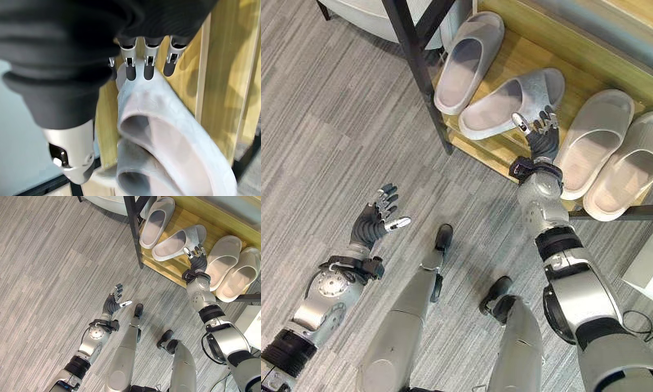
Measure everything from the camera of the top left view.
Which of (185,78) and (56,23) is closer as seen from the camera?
(56,23)

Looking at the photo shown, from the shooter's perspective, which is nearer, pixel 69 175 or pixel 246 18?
pixel 69 175

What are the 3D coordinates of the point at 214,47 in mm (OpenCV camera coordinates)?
(188, -120, 270)

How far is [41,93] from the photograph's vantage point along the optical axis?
4.7cm

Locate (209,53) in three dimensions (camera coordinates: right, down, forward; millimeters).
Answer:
(182, -112, 277)

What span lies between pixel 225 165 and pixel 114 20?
0.173 meters

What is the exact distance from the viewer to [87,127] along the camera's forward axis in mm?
63

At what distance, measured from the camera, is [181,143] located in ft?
0.492

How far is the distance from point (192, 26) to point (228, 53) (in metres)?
0.267

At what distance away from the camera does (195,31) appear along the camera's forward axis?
6.8 cm

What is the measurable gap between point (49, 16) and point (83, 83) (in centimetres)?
2.3

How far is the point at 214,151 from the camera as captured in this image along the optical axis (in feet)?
0.459

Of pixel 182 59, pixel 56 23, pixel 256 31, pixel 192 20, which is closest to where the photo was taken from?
pixel 56 23

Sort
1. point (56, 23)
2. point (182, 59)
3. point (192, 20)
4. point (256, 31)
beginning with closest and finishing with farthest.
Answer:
1. point (56, 23)
2. point (192, 20)
3. point (182, 59)
4. point (256, 31)

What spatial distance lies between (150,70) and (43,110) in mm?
124

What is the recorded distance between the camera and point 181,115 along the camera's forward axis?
0.147 m

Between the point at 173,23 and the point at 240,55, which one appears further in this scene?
the point at 240,55

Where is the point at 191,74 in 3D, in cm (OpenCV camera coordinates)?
(9.3, -4.2, 17.9)

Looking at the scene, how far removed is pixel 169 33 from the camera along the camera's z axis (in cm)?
7.0

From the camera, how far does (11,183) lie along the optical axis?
24.1cm

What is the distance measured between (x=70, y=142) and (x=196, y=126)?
139mm

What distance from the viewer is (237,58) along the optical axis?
0.815 feet
